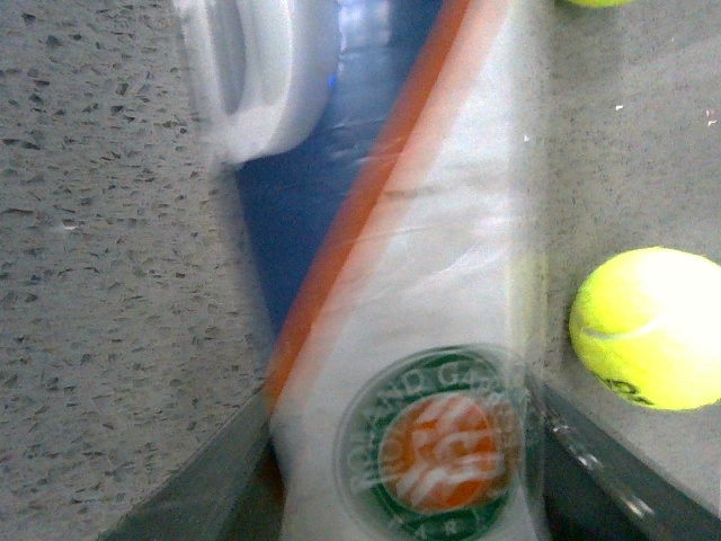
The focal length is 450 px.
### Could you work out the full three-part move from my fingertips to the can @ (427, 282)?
right: 0.002 m, up: 0.036 m, back: 0.019 m

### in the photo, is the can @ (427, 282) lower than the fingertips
no

